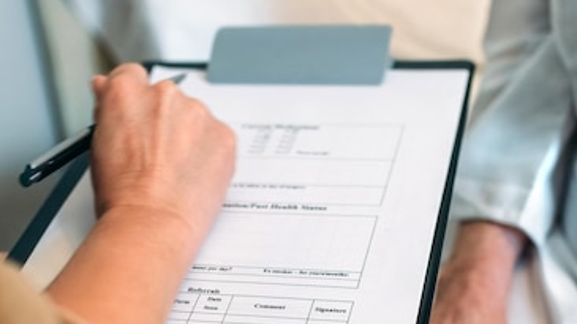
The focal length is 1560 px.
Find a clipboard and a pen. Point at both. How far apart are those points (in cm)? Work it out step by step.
Clipboard: pixel (340, 215), depth ≈ 100.4 cm
Pen: pixel (68, 150), depth ≈ 100.5 cm
Gap in the image plane ≈ 18.0 cm
Depth gap = 100.5 − 100.4 = 0.1 cm
Straight-line distance = √(gap in the image plane² + depth gap²) = √(18.0² + 0.1²) = 18.0 cm
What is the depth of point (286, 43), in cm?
114.9
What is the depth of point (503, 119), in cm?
120.7
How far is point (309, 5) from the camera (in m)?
1.475
